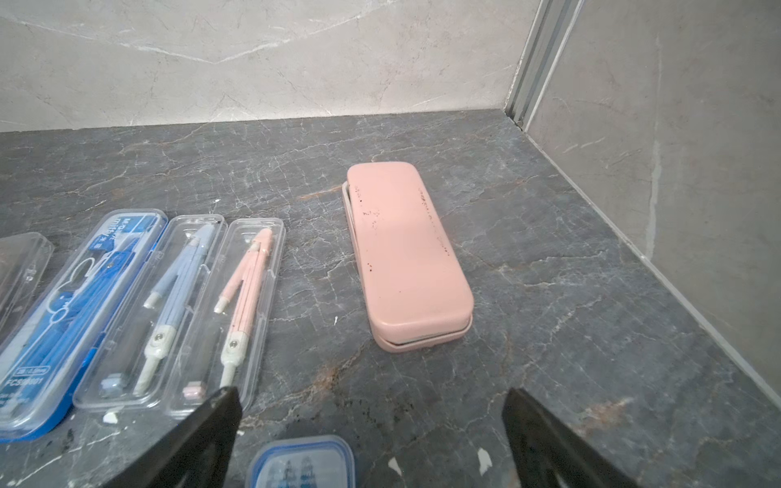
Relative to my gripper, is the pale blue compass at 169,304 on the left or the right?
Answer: left
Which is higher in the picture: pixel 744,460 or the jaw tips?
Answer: The jaw tips
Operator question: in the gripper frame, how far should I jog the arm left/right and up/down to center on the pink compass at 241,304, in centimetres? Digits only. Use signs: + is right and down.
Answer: [-10.0, 3.4]
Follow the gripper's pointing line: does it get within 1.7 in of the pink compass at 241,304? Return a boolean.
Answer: False
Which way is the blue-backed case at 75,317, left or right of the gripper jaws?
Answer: left
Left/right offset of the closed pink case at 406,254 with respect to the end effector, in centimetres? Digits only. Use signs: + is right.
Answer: 1.7
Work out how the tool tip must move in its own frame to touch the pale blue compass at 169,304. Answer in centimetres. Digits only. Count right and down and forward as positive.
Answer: [-14.9, 3.3, 9.0]
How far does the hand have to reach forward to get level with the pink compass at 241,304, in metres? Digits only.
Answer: 0.092
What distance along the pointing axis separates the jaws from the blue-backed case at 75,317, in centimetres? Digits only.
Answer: 7.7
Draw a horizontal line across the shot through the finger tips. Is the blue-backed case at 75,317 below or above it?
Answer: Above
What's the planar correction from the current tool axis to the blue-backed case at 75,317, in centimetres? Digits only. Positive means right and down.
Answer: [-20.3, 3.4]
